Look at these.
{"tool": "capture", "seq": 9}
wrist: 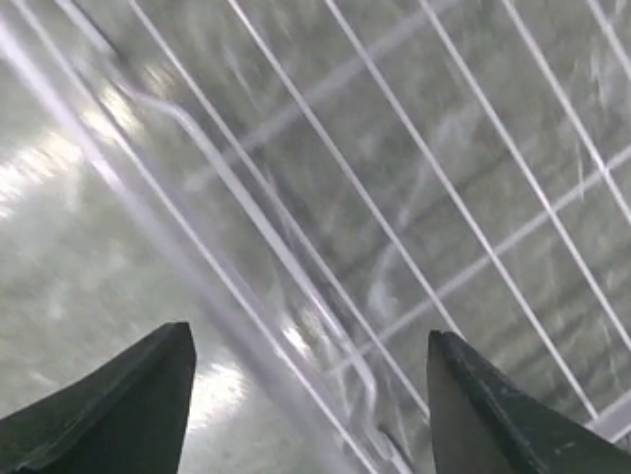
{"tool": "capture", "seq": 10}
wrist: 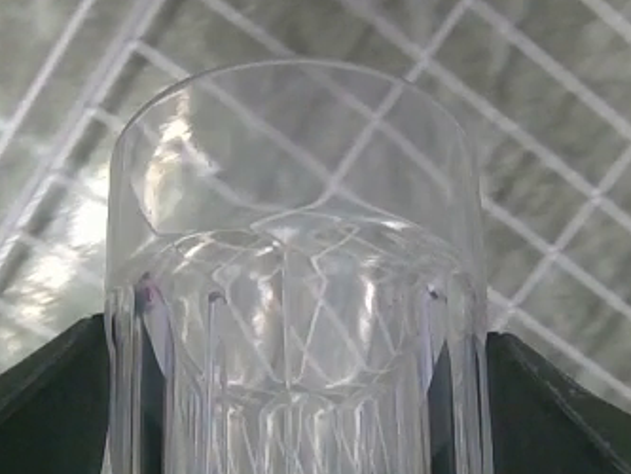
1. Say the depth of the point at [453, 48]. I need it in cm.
30.4
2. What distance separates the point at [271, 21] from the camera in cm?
29.6
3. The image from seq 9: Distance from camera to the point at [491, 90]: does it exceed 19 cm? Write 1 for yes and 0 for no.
1
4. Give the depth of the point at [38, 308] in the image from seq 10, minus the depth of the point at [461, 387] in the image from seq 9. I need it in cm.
20.3
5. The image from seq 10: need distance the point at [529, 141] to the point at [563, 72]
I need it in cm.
3.1
